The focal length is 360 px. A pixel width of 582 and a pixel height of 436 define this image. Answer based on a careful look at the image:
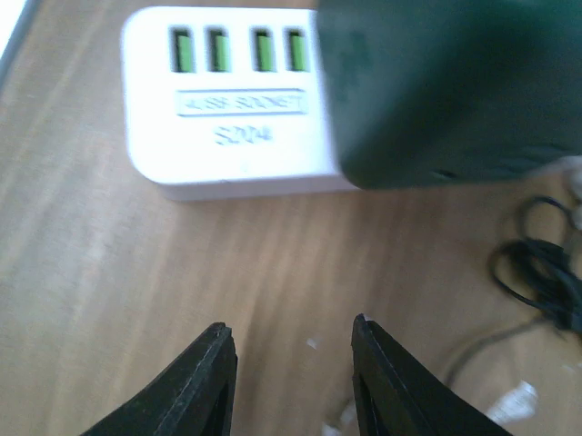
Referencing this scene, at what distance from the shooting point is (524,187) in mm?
144

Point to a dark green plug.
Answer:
(446, 91)

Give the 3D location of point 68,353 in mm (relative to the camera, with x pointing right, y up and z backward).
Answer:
(-70, -42, -111)

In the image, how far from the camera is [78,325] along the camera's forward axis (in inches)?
4.41

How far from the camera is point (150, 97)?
0.303 feet

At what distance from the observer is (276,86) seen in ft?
0.325

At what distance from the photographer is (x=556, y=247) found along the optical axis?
0.142 meters

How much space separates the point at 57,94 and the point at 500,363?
18.7 centimetres

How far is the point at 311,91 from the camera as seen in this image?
0.331 ft

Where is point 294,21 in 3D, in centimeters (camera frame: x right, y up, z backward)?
(0.0, 5.7, -10.1)

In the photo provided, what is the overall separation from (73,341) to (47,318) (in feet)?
0.035

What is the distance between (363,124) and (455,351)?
0.101 m

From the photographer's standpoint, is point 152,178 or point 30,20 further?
point 30,20

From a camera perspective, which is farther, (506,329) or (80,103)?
(506,329)

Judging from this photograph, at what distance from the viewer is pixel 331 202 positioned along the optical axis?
12.9 cm

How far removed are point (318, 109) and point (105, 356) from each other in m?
0.101

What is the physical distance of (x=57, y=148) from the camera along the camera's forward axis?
115mm

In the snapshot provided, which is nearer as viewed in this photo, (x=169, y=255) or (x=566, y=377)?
(x=169, y=255)
